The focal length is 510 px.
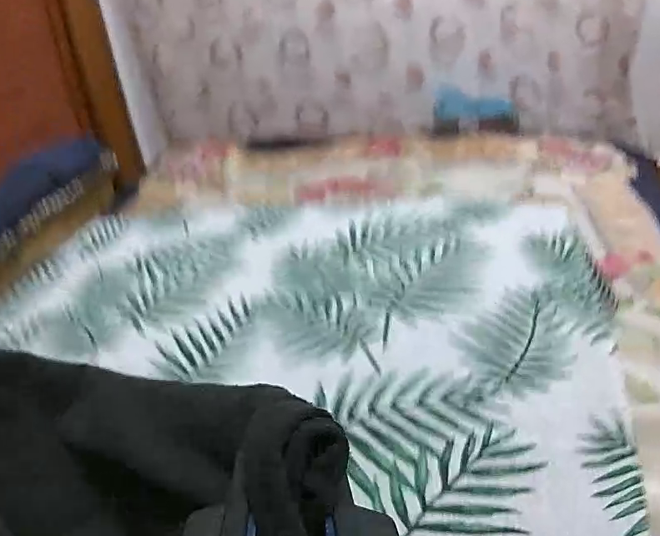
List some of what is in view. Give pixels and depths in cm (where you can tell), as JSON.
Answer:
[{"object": "black garment", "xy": [8, 447]}, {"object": "white leaf-print sheet", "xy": [382, 314], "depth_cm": 34.2}]

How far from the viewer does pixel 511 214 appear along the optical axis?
0.435 metres

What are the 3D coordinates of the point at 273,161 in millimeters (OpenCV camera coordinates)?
(-166, -321, 1521)

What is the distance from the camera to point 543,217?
425mm

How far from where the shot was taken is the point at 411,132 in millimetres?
2145

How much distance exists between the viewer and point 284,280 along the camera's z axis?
0.397 meters

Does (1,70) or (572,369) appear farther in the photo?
(1,70)

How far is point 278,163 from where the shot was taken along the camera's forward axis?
1.503m

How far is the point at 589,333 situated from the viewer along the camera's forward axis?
29.3cm

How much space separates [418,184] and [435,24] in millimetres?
1039

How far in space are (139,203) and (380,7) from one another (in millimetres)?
1279

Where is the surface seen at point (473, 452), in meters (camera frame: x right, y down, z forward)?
(0.071, 0.087, 0.233)

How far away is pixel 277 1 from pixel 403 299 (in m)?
1.998

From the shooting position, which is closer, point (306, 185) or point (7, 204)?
point (7, 204)

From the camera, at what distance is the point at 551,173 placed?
47.83 inches

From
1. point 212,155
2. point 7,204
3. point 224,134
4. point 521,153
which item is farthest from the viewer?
point 224,134

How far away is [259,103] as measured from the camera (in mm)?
2214

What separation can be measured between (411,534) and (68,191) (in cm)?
53.2
